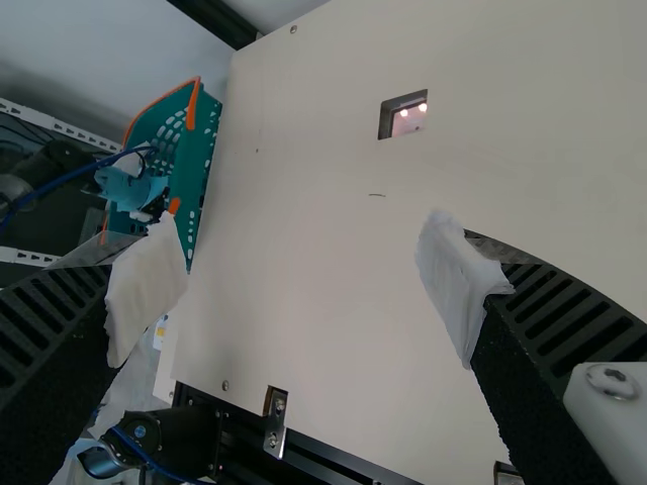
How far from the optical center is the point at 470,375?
13.90 inches

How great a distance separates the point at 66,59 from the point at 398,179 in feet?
3.152

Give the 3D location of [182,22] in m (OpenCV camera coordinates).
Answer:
(-0.276, -0.427, 0.765)

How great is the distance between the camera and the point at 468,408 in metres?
0.349

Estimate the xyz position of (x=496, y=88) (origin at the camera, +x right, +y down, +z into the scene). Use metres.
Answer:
(0.172, -0.154, 0.394)

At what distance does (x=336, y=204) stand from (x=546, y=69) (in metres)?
0.263

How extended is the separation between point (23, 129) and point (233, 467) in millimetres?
1067

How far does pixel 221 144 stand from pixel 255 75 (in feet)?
0.443

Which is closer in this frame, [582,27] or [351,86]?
[582,27]

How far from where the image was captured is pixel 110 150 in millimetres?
1209

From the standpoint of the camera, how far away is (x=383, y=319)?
42.5 centimetres

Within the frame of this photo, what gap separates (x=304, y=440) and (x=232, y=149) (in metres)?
0.477

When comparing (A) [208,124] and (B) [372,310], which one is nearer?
(B) [372,310]

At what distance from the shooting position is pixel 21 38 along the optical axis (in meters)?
0.912

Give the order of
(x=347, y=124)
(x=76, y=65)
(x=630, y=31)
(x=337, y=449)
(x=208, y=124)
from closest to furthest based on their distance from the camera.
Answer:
(x=630, y=31)
(x=337, y=449)
(x=347, y=124)
(x=208, y=124)
(x=76, y=65)

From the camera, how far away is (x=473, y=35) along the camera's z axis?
422mm

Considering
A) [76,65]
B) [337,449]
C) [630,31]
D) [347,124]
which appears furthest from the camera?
[76,65]

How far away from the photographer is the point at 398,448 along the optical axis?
0.382m

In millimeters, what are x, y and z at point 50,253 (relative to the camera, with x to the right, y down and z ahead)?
(-777, 31, 1113)

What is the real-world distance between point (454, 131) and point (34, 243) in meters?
1.162

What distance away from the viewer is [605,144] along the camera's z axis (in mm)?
323

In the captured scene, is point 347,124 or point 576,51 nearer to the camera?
point 576,51

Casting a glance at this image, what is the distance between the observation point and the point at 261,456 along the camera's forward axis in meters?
0.502
